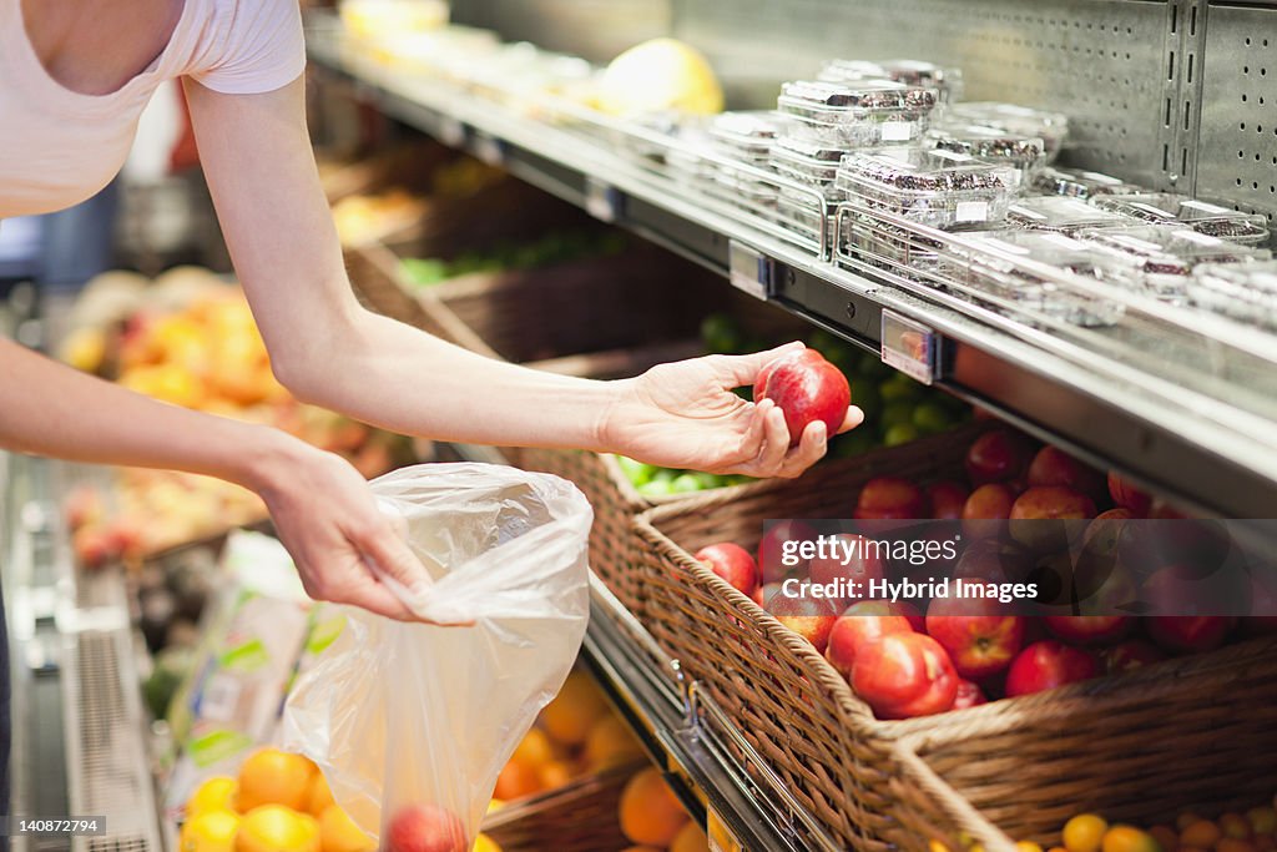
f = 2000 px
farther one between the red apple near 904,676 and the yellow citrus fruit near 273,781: the yellow citrus fruit
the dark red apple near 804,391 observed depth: 1.45 meters
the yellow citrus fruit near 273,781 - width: 0.07 meters
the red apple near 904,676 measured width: 0.07 meters
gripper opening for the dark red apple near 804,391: 0.07 meters
